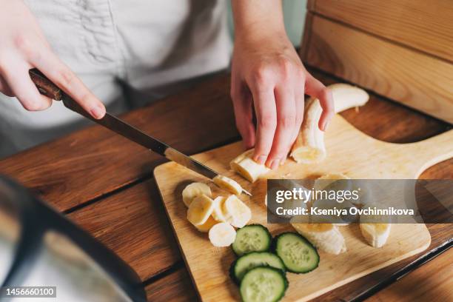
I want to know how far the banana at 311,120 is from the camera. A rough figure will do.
61 cm
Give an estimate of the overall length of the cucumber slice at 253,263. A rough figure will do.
5 cm
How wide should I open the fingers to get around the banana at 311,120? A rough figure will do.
3 cm
